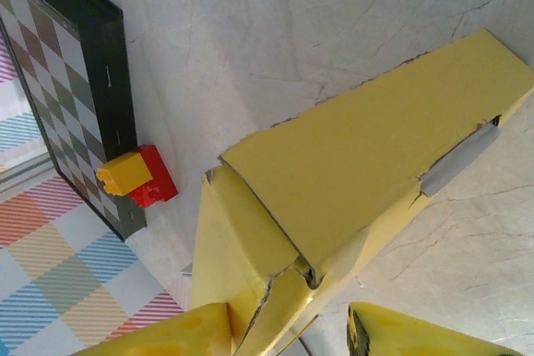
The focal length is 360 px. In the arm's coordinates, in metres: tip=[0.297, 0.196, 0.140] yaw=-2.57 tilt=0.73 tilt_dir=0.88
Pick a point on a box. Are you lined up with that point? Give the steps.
Box: pixel (362, 155)
Spot straight below the gripper: (289, 320)
Gap right in the image ≈ 0.000 m
Gap up in the image ≈ 0.038 m
Image right, in the arm's axes = (cos(yaw), sin(yaw)) = (cos(-2.57), sin(-2.57)) = (-0.841, -0.541)
Image up, in the arm's axes = (-sin(yaw), cos(yaw)) = (0.541, -0.841)
Move = gap right · image right + gap up · image up = 0.000 · (-0.841, -0.541) + 0.038 · (0.541, -0.841) = (0.021, -0.032) m
New position = tip + move = (0.297, 0.196) + (0.021, -0.032) = (0.318, 0.164) m
Length of the move = √(0.021² + (-0.032)²) = 0.038 m
Lined up (within 0.02 m)? 0.038 ≥ 0.02, so no
